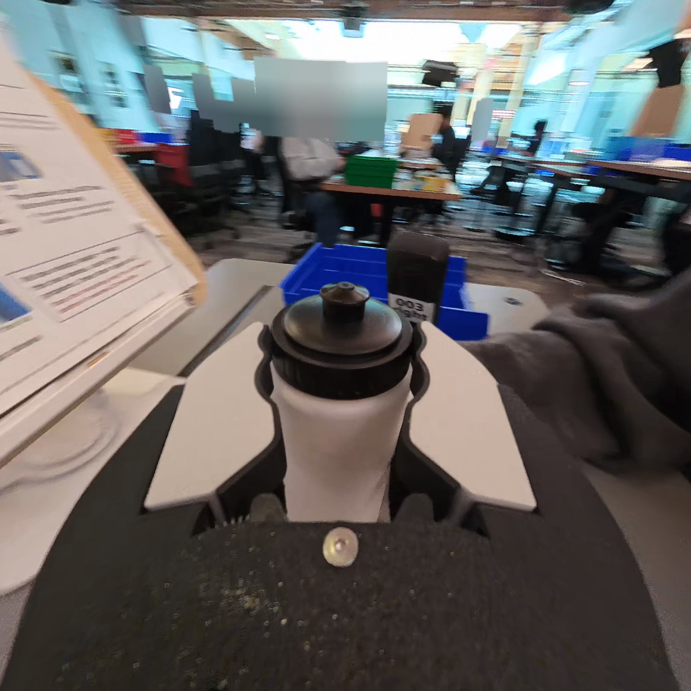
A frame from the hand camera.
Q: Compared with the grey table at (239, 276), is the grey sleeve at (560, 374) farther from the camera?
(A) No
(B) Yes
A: (A) No
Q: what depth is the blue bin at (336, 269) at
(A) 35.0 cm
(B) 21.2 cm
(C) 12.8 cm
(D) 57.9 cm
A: (D) 57.9 cm
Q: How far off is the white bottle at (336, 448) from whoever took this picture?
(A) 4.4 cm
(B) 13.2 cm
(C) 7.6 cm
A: (B) 13.2 cm
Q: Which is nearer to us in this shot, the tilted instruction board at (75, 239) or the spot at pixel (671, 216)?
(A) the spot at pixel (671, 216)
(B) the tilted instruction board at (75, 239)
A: (B) the tilted instruction board at (75, 239)
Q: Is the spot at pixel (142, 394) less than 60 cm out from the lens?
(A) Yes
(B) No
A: (A) Yes
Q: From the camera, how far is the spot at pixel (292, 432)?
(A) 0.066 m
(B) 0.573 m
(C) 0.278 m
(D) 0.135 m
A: (D) 0.135 m
